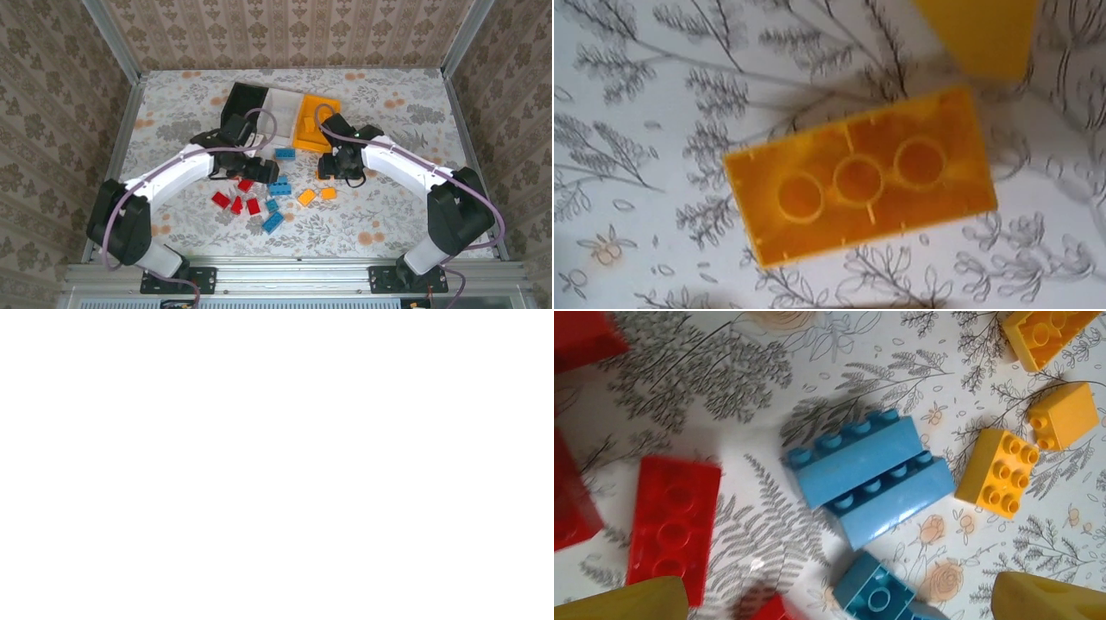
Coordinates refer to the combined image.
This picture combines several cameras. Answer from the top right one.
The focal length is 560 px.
How wide is the upside-down orange brick @ <858, 177>, so I know how far to open the claw? Reply in plain English.
Answer: Side to side, the width of the upside-down orange brick @ <858, 177> is about 3.0 cm.
Length of the upside-down orange brick @ <858, 177> (longest side)? Reply in plain English.
Answer: From one end to the other, the upside-down orange brick @ <858, 177> is roughly 6.4 cm.
Give the depth of the upside-down orange brick @ <858, 177> relative to the camera. Reply in plain English.
Answer: Measured from the camera, the upside-down orange brick @ <858, 177> is 14.1 cm away.
